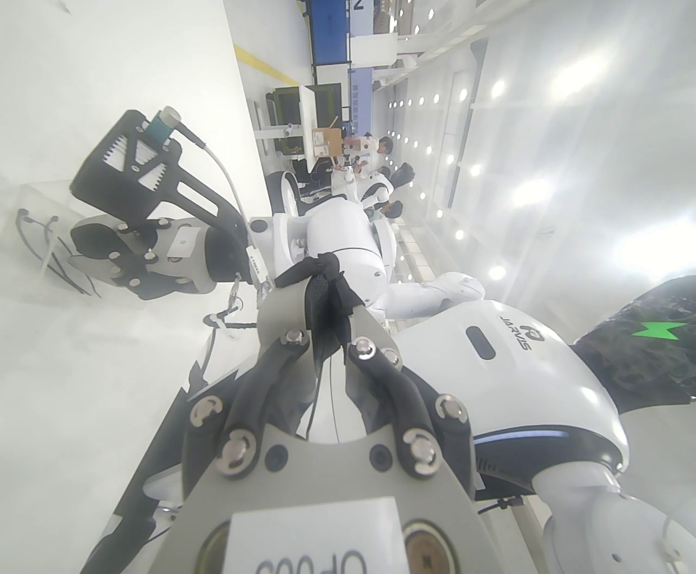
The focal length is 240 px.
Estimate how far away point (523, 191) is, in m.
4.04
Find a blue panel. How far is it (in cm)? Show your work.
Location: (326, 26)
Edge pixels: (312, 32), (347, 30)
Size in pixels = sqrt((347 - 312)^2 + (32 - 30)^2) = 35 px
True size: about 61.9 cm
Depth = focal length * true size / size in pixels = 240 * 61.9 / 35 = 424.5 cm
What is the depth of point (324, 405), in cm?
42.0
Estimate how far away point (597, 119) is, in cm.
302.5
